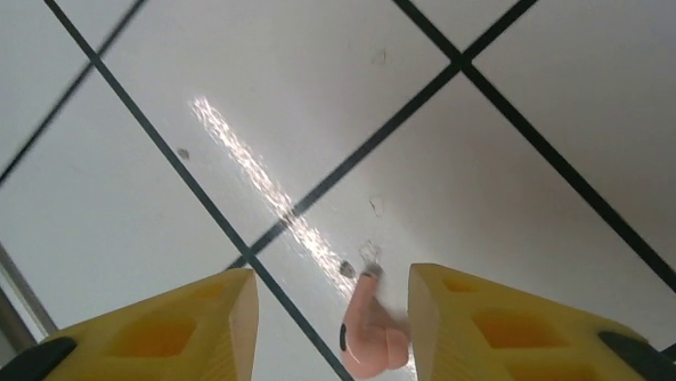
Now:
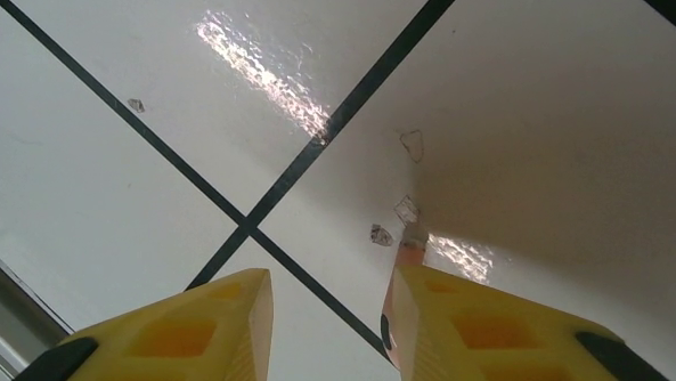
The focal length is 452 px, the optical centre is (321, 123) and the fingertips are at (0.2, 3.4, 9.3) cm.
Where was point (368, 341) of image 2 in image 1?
[328, 361]
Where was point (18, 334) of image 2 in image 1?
[0, 346]
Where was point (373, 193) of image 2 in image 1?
[345, 236]
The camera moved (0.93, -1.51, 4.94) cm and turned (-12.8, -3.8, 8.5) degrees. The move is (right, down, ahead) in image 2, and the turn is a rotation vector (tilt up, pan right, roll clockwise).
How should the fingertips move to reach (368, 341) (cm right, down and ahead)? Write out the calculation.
Same point in image 1: (328, 361)
Lens distortion: small
Without the rotation = (328, 361) rotated by (12.8, 3.8, -8.5) degrees = (382, 240)
Parallax in y = 240 − 341 = -101 px
Pixels from centre = 240 − 123 = 117 px
Depth = (focal length × move down − pixels from centre × move ahead) / parallax = (452 × (-1.51) − 117 × 4.94) / (-101) = (-682.52 − 577.98) / (-101) = -1260.5 / (-101) = 12.5 cm
Right of the camera = (x − centre x) × depth / focal length = (368 − 321) × 12.5 / 452 = 1.3 cm
Down from the camera = (y − centre y) × depth / focal length = (341 − 123) × 12.5 / 452 = 6.0 cm
Offset = (right, down, depth) − fingertips = (1.3, 6.0, 12.5) − (0.2, 3.4, 9.3) = (1.1, 2.6, 3.2) cm
Would closing now pinch that exact spot? no
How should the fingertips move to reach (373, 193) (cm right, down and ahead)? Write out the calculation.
Same point in image 1: (345, 236)
Lens distortion: small
Without the rotation = (345, 236) rotated by (12.8, 3.8, -8.5) degrees = (383, 127)
Parallax in y = 127 − 193 = -66 px
Pixels from centre = 127 − 123 = 4 px
Depth = (focal length × move down − pixels from centre × move ahead) / parallax = (452 × (-1.51) − 4 × 4.94) / (-66) = (-682.52 − 19.76) / (-66) = -702.28 / (-66) = 10.6 cm
Right of the camera = (x − centre x) × depth / focal length = (373 − 321) × 10.6 / 452 = 1.2 cm
Down from the camera = (y − centre y) × depth / focal length = (193 − 123) × 10.6 / 452 = 1.6 cm
Offset = (right, down, depth) − fingertips = (1.2, 1.6, 10.6) − (0.2, 3.4, 9.3) = (1.0, -1.8, 1.3) cm
Would closing now pinch that exact spot? no
